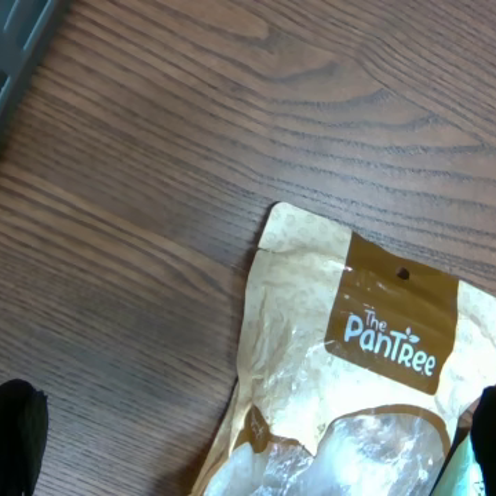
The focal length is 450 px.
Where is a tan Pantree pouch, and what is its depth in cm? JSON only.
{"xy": [376, 338], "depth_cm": 21.4}
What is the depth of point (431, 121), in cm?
24.0
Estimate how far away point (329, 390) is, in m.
0.211
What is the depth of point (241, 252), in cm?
23.7
